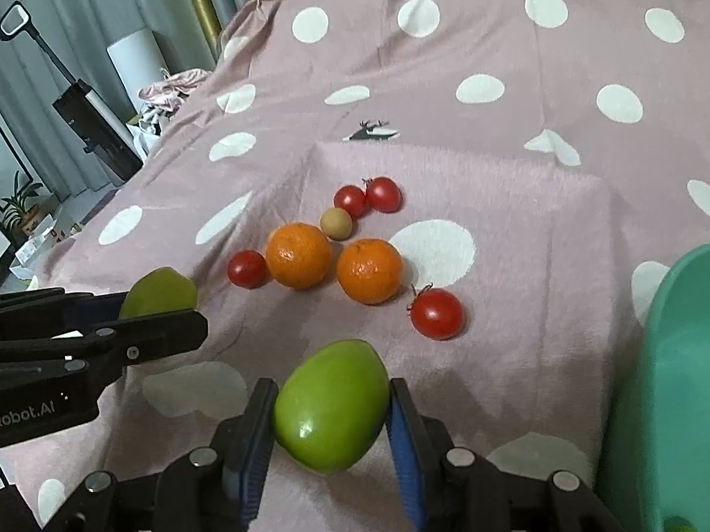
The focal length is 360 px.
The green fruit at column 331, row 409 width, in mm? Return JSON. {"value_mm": 31}
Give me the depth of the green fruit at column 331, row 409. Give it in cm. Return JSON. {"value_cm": 9.4}
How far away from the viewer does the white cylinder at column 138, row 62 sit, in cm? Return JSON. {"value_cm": 83.6}
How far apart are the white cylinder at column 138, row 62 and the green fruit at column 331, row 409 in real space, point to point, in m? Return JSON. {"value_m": 1.245}
